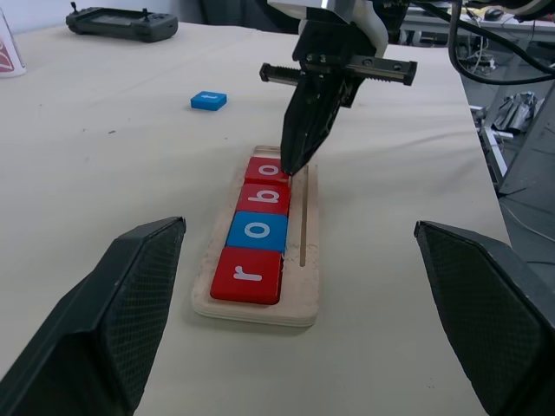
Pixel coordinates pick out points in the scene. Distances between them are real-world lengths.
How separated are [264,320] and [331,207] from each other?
111 millimetres

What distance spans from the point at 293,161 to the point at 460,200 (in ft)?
0.453

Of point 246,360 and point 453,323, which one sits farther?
point 246,360

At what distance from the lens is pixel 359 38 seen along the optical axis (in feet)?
0.707

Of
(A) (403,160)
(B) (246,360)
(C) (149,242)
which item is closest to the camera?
(C) (149,242)

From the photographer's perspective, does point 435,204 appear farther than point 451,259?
Yes

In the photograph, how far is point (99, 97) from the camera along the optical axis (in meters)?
0.408

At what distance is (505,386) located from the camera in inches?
2.55

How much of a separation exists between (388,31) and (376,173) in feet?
0.365

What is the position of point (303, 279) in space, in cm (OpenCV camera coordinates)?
(1.4, 3.7, 18.2)

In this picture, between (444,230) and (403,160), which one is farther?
(403,160)

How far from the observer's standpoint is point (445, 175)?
29.6 cm

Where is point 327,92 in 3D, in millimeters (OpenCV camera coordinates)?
(33, -78, 225)

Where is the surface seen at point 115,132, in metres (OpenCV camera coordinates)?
(-0.160, -0.077, 0.335)

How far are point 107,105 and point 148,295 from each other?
38.3 cm

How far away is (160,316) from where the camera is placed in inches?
3.23

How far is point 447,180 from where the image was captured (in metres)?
0.289

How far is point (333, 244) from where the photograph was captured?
221 millimetres

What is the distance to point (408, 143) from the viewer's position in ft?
1.125

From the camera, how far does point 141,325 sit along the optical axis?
7.1cm

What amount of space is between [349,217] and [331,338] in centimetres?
9.7

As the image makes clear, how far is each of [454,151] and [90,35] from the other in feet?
2.295

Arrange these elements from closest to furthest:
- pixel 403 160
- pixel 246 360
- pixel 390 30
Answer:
pixel 246 360
pixel 390 30
pixel 403 160
